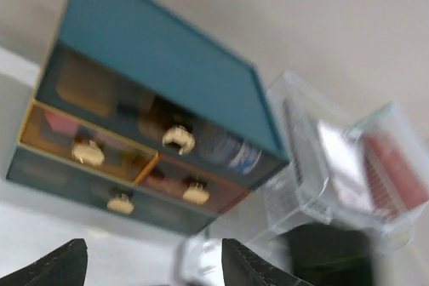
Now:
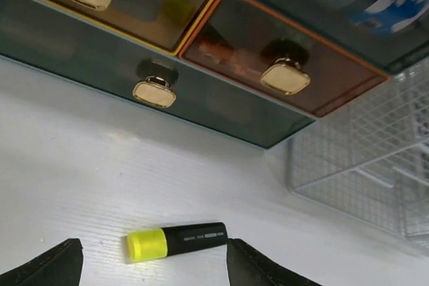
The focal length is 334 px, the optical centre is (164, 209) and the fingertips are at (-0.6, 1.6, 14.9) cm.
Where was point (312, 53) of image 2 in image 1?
[209, 182]
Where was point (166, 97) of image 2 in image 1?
[128, 207]
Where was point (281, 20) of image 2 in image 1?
[190, 167]
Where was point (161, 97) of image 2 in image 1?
[125, 207]
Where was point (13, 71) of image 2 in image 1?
[29, 194]
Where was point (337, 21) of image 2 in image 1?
[218, 167]
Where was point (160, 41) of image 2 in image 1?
[124, 176]
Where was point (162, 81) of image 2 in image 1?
[124, 198]
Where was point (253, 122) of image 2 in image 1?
[181, 220]
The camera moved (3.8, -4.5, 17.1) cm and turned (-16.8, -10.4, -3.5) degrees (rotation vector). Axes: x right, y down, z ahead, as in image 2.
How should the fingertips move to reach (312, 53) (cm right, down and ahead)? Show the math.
In image 1: (209, 182)
Lens distortion: small, but the shift is too small to rely on once the turn is undone
Depth ≈ 25.7 cm
Right of the camera = (x − centre x) × depth ÷ focal length = (312 − 164) × 25.7 ÷ 334 = 11.4 cm
Down from the camera = (y − centre y) × depth ÷ focal length = (53 − 209) × 25.7 ÷ 334 = -12.0 cm
From the fingertips = (right, down, depth) − fingertips = (11.4, -12.0, 25.7) − (-0.6, 1.6, 14.9) = (12.0, -13.6, 10.8) cm
Between the fingers? no
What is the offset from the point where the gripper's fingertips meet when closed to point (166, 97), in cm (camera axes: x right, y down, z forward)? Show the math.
In image 1: (128, 207)
Lens distortion: small
Corrected for the turn = (128, 207) rotated by (16.8, 10.4, 3.5) degrees = (192, 105)
Disparity in x = 192 − 166 = 26 px
Pixels from centre = 192 − 164 = 28 px
Depth = (focal length × move right − pixels from centre × move ahead) ÷ disparity = (334 × 3.8 − 28 × 17.1) ÷ 26 = (1269.2 − 478.8) ÷ 26 = 790.4 ÷ 26 = 30.4 cm
Right of the camera = (x − centre x) × depth ÷ focal length = (166 − 164) × 30.4 ÷ 334 = 0.2 cm
Down from the camera = (y − centre y) × depth ÷ focal length = (97 − 209) × 30.4 ÷ 334 = -10.2 cm
From the fingertips = (right, down, depth) − fingertips = (0.2, -10.2, 30.4) − (-0.6, 1.6, 14.9) = (0.8, -11.8, 15.5) cm
Between the fingers? no
